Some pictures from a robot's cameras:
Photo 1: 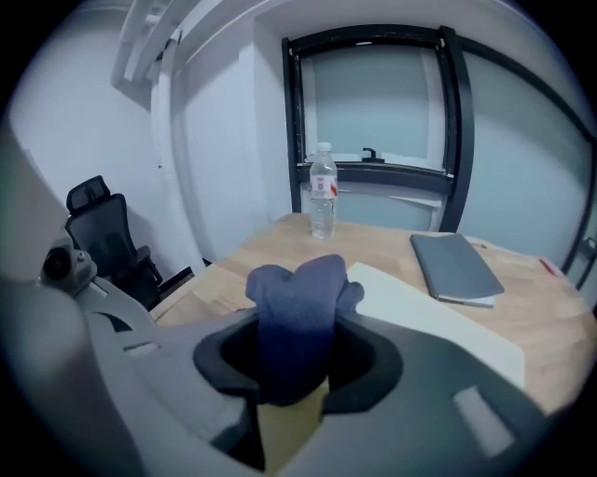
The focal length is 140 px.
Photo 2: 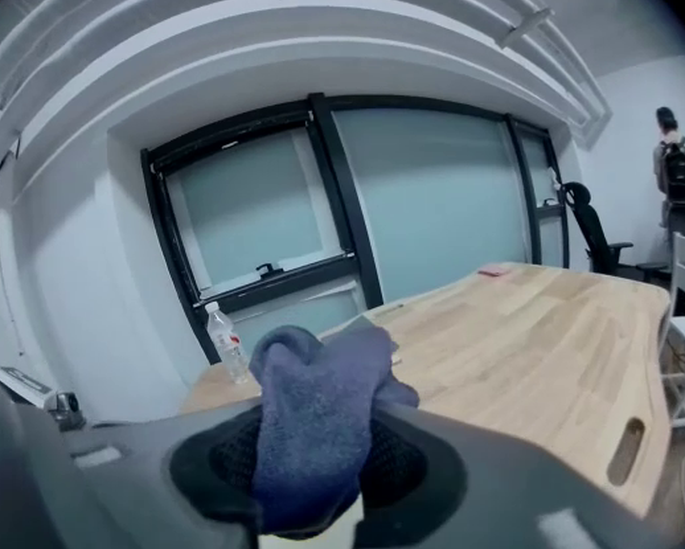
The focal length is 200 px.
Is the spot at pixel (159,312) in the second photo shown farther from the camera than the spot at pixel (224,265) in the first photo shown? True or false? True.
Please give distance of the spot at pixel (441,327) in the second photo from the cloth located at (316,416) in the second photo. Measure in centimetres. Roughly 50.9 cm.
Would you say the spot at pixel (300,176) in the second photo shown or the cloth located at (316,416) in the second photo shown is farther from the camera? The spot at pixel (300,176) in the second photo shown.
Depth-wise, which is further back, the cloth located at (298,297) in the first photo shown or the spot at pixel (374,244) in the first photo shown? The spot at pixel (374,244) in the first photo shown.
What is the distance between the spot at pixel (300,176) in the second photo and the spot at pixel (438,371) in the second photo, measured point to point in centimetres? Roughly 101.7 cm.
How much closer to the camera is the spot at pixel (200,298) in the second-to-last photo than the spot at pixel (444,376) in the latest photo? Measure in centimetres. 12.1 cm.
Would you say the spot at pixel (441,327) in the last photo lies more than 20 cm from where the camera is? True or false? True.
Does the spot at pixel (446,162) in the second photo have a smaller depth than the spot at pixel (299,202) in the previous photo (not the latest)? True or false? False.
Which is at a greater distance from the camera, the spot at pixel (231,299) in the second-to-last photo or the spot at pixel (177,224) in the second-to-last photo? The spot at pixel (177,224) in the second-to-last photo.
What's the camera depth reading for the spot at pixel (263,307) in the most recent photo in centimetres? Roughly 97.2 cm.
